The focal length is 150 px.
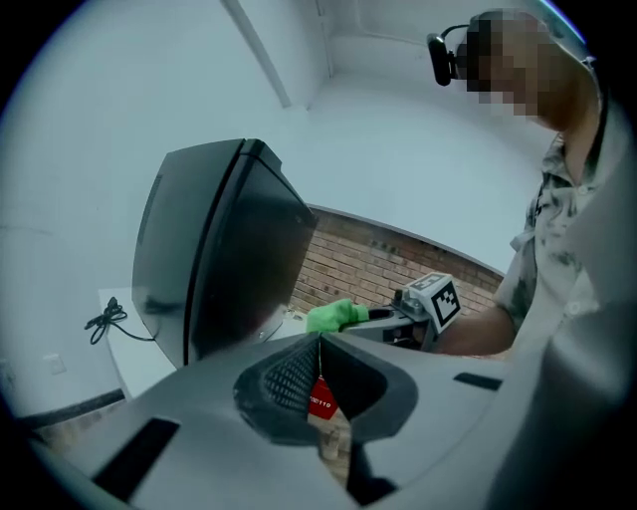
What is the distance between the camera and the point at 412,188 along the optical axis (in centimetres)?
85.2

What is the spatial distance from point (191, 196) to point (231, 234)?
4.58 inches

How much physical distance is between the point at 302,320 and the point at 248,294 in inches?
20.51

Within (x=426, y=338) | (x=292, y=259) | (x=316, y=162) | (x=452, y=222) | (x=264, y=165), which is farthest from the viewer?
(x=316, y=162)

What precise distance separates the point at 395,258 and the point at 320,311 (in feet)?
3.081

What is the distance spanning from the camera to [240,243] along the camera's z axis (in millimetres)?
236

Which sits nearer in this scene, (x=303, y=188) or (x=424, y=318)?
(x=424, y=318)

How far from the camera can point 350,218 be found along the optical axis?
1.065 metres

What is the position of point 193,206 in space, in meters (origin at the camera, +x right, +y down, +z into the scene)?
(-0.212, -0.085, 0.207)

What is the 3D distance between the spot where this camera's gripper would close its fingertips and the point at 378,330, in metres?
0.130

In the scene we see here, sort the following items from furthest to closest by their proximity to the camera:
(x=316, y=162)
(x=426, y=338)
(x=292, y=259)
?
1. (x=316, y=162)
2. (x=292, y=259)
3. (x=426, y=338)

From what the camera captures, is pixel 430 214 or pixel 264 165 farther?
pixel 430 214

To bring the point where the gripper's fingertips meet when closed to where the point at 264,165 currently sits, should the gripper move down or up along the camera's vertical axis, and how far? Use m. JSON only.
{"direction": "up", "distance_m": 0.202}

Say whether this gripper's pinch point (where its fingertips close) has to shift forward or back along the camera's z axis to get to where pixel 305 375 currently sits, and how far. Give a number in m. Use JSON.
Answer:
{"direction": "back", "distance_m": 0.027}

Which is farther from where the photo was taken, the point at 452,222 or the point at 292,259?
the point at 452,222

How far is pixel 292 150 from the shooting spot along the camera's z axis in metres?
1.054

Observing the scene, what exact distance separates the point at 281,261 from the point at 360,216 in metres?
0.680

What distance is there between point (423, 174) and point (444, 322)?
3.550ft

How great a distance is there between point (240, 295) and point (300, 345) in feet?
0.799

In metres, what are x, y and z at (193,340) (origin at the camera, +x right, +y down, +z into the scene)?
(-0.217, 0.146, 0.198)

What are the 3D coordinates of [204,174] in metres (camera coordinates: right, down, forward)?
(-0.198, -0.143, 0.207)

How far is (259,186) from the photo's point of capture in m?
0.228

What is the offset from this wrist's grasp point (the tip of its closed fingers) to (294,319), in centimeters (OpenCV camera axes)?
(-12.9, 26.3, 61.2)

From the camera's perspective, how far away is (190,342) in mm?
197

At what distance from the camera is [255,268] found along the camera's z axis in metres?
0.301

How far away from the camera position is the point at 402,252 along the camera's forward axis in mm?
965

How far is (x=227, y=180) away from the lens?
19.5 centimetres
